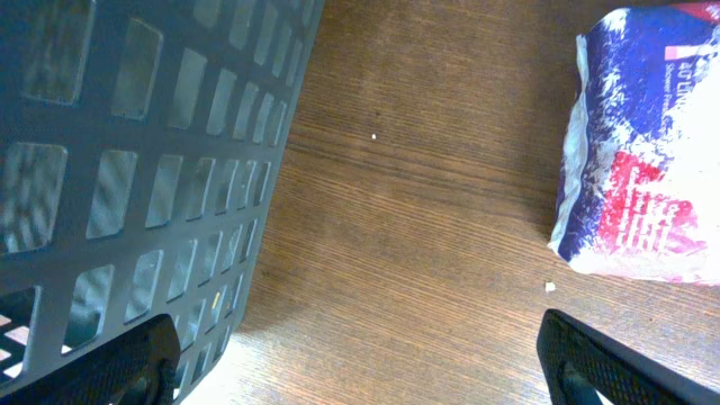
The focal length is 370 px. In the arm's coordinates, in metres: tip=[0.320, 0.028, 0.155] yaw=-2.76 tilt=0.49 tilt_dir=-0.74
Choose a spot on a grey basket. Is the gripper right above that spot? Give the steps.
Grey basket: pixel (151, 84)
Where the gripper would land: (413, 247)
Error right in the picture ≈ -0.066 m
Error up in the picture ≈ 0.069 m
Picture right, in the arm's axes = (cos(yaw), sin(yaw)) = (cos(-2.76), sin(-2.76)) = (-0.928, -0.372)
Picture up, in the arm's axes = (-sin(yaw), cos(yaw)) = (0.372, -0.928)
Move = error right × picture right + error up × picture up = -0.066 × (-0.928, -0.372) + 0.069 × (0.372, -0.928) = (0.087, -0.039) m
Target = tip + move = (0.320, 0.028) + (0.087, -0.039) = (0.407, -0.011) m
Distance to move = √(0.087² + (-0.039)²) = 0.095 m
Lined up (within 0.02 m)? 0.095 ≥ 0.02, so no
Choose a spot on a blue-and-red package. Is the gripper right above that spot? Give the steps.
Blue-and-red package: pixel (636, 231)
Where the gripper would land: (413, 247)
Error right in the picture ≈ 0.111 m
Error up in the picture ≈ 0.020 m
Picture right, in the arm's axes = (cos(yaw), sin(yaw)) = (cos(-2.76), sin(-2.76)) = (-0.928, -0.372)
Picture up, in the arm's axes = (-sin(yaw), cos(yaw)) = (0.372, -0.928)
Move = error right × picture right + error up × picture up = 0.111 × (-0.928, -0.372) + 0.020 × (0.372, -0.928) = (-0.096, -0.060) m
Target = tip + move = (0.320, 0.028) + (-0.096, -0.060) = (0.224, -0.032) m
Distance to move = √((-0.096)² + (-0.060)²) = 0.113 m
Lined up (within 0.02 m)? 0.113 ≥ 0.02, so no
